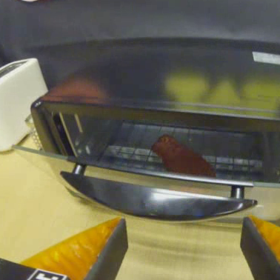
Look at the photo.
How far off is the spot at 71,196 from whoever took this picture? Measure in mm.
377mm
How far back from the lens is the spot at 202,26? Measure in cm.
47.8cm
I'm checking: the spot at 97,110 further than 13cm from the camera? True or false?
True
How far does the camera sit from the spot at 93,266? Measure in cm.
9.7cm
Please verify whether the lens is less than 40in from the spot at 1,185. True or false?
True
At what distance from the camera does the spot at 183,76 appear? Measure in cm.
25.9cm
